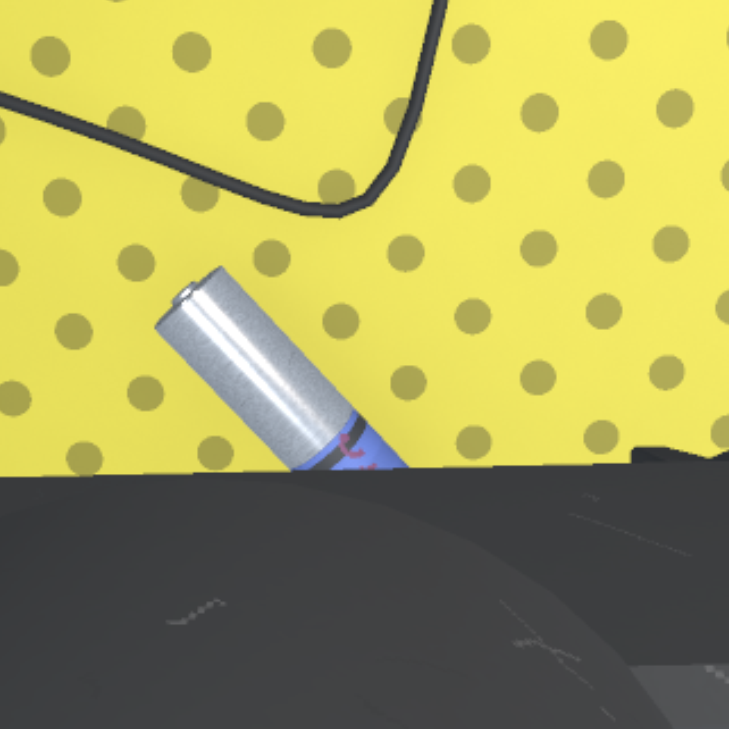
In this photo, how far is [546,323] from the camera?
0.217 m

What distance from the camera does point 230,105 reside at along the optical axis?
20.3 centimetres

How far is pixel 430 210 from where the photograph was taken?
0.689ft

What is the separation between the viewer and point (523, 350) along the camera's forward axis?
0.218 meters

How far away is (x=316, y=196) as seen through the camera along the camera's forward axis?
0.208m

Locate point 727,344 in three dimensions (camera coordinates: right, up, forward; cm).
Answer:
(7.8, 0.5, 22.0)

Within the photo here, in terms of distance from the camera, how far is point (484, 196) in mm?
210

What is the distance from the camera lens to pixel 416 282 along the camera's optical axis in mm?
214

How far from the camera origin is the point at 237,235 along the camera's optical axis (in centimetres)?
20.9

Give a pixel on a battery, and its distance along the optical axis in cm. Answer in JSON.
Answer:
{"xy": [269, 380], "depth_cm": 19.8}
